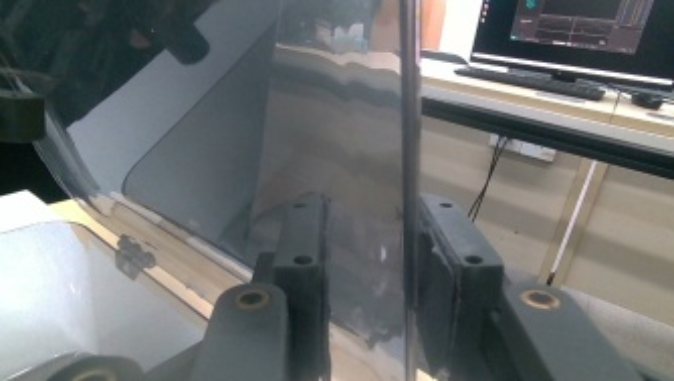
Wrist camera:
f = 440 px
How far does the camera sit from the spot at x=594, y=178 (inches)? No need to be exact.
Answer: 45 inches
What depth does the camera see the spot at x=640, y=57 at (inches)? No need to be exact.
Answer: 50 inches
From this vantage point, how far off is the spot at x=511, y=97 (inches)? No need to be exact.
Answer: 47 inches
